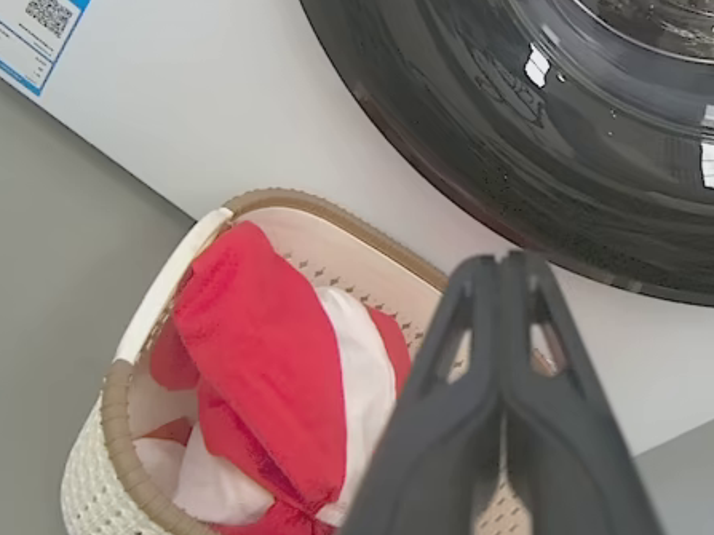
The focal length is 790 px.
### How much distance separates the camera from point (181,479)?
Approximately 17.3 inches.

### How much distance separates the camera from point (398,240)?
Approximately 20.8 inches.

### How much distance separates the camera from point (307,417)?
Approximately 16.0 inches.

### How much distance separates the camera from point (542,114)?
Approximately 16.0 inches.

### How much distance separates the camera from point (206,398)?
Approximately 17.0 inches.

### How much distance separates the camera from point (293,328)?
Approximately 16.1 inches.

